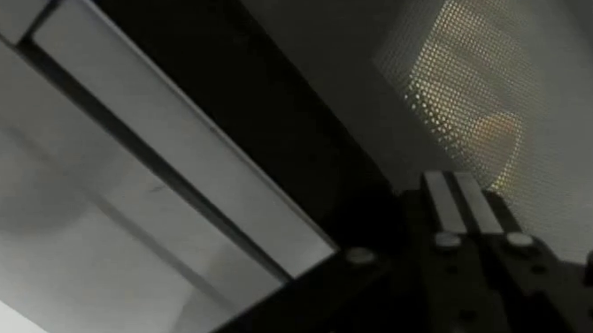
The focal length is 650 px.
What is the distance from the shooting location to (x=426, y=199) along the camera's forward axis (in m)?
0.16

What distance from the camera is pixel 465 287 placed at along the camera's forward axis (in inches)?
4.25

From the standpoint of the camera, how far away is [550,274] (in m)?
0.12

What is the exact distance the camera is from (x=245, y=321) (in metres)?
0.10

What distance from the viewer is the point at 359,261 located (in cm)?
11.9

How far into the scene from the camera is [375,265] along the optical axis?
11.9 cm
